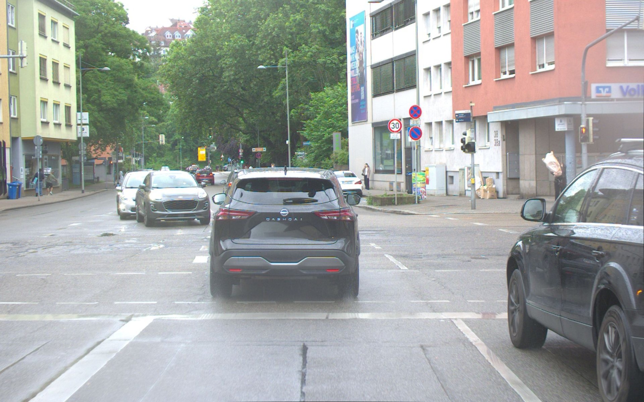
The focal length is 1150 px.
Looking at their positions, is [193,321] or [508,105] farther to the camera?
[508,105]

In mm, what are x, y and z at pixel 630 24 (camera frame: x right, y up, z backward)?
(11121, 6155, -41220)

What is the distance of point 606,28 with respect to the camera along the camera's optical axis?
1624 inches

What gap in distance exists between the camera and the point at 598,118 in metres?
39.4

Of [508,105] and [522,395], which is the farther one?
[508,105]

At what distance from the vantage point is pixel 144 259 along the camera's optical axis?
67.0 ft

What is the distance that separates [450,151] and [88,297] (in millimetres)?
43170

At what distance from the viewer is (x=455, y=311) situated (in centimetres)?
1311

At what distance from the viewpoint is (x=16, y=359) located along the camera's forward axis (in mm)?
9589

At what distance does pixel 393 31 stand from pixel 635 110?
92.1ft

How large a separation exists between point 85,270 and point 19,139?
5462cm

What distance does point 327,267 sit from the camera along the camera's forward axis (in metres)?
13.0

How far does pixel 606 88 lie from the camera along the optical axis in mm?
40443

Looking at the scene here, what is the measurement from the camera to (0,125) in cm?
6662

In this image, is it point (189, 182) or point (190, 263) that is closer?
point (190, 263)

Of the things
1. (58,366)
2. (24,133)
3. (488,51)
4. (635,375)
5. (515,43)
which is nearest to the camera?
(635,375)

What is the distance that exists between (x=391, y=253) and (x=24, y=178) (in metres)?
55.5

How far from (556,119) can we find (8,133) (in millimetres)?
36354

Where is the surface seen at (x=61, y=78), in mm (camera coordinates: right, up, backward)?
(-17569, 8022, -78196)

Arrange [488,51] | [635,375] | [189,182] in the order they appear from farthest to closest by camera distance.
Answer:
1. [488,51]
2. [189,182]
3. [635,375]

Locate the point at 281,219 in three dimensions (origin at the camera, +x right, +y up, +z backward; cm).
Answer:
(-43, -25, -1305)

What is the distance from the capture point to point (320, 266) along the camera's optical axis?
13.0 meters

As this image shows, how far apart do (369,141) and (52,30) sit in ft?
74.3
